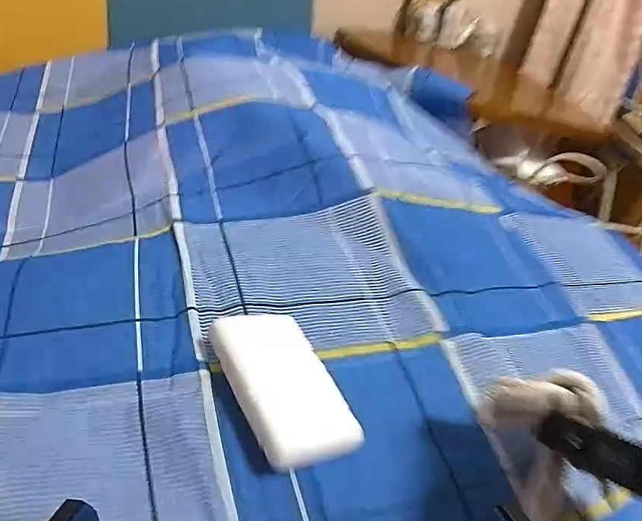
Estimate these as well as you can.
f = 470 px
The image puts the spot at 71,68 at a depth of 60.8cm.
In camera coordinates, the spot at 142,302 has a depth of 30.6cm.
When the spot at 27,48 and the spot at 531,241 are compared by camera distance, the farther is the spot at 27,48.
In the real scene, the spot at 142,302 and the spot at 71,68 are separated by 52.5cm, point to point.
